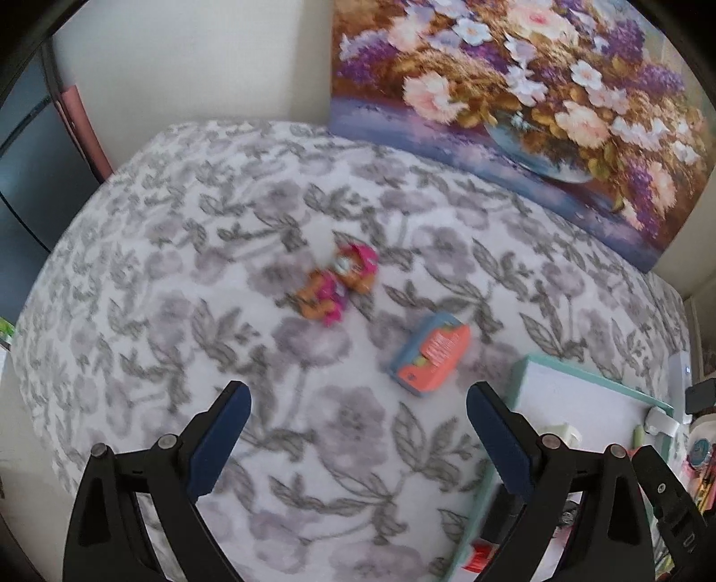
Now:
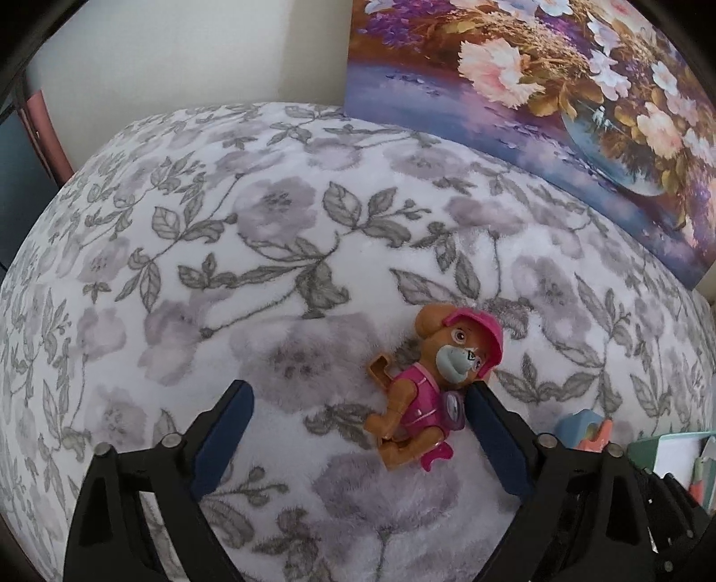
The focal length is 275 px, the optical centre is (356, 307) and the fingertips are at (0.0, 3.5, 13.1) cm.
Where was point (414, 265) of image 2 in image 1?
[346, 229]
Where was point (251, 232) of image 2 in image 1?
[261, 211]
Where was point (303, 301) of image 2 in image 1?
[283, 245]
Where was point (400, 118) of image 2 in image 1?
[367, 136]
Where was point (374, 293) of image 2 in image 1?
[321, 242]
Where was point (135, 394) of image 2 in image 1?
[185, 292]
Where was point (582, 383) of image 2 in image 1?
[456, 304]
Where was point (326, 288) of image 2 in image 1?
[295, 239]
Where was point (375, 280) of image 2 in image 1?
[323, 236]
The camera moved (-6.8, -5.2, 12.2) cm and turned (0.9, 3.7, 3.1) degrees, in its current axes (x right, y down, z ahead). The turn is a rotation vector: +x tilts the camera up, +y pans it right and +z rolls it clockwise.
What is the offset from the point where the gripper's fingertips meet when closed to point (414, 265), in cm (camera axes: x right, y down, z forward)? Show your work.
In image 1: (346, 229)
Lens distortion: small
Without the rotation = (346, 229) rotated by (-0.9, -3.7, -3.1) degrees = (324, 234)
Parallax in x = 324 − 414 = -90 px
Pixels from centre = 324 − 356 = -32 px
Depth = (focal length × move right − pixels from centre × move ahead) ÷ parallax = (275 × (-6.8) − (-32) × 12.2) ÷ (-90) = (-1870 − (-390.4)) ÷ (-90) = -1479.6 ÷ (-90) = 16.4 cm
Right of the camera = (x − centre x) × depth ÷ focal length = (414 − 356) × 16.4 ÷ 275 = 3.5 cm
Down from the camera = (y − centre y) × depth ÷ focal length = (265 − 307) × 16.4 ÷ 275 = -2.5 cm
Offset = (right, down, depth) − fingertips = (3.5, -2.5, 16.4) − (0.0, 3.5, 13.1) = (3.5, -6.0, 3.3) cm
Between the fingers? no
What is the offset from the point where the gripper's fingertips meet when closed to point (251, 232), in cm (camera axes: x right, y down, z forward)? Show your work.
In image 1: (261, 211)
Lens distortion: too large to triangulate
Depth by eye ≈ 17.2 cm
Right of the camera ≈ -7.1 cm
Down from the camera ≈ -5.1 cm
Offset = (right, down, depth) − fingertips = (-7.1, -5.1, 17.2) − (0.0, 3.5, 13.1) = (-7.1, -8.6, 4.1) cm
Between the fingers? no
